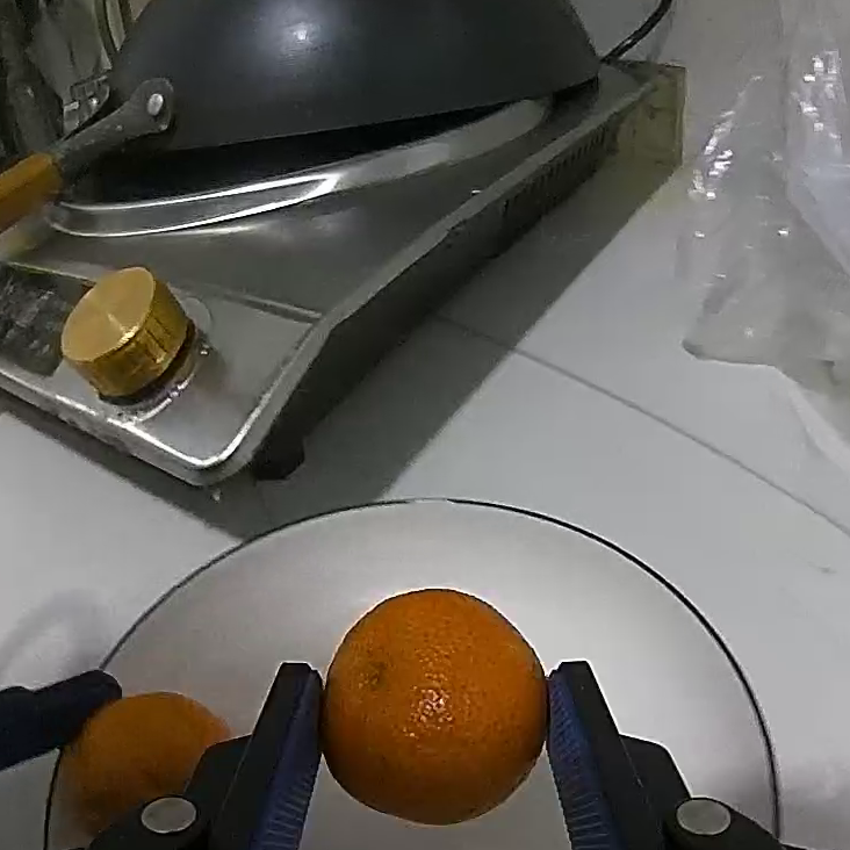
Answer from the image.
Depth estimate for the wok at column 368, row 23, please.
27.7 cm
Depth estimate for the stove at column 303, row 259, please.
23.4 cm
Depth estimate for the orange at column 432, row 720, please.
10.4 cm
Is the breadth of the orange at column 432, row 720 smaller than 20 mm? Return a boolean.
false
